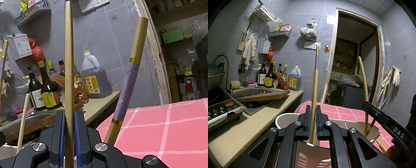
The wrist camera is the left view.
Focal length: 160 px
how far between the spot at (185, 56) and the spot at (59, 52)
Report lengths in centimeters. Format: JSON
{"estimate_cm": 150.3}
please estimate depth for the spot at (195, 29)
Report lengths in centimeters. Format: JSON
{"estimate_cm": 108.2}
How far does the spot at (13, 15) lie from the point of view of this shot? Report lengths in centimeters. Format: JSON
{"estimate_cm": 91.0}
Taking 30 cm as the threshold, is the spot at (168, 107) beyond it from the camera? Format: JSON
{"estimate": true}
